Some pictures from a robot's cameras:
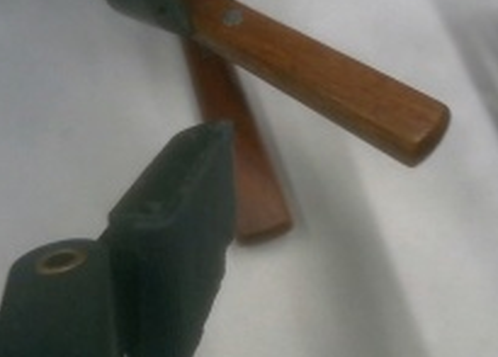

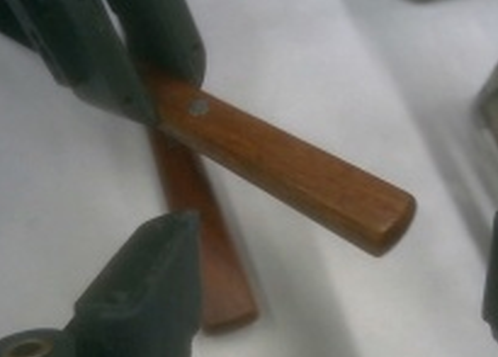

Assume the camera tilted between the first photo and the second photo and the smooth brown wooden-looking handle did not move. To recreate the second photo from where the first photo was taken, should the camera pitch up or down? up
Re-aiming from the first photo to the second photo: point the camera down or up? up
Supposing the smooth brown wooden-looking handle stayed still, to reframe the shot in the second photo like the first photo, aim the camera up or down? down
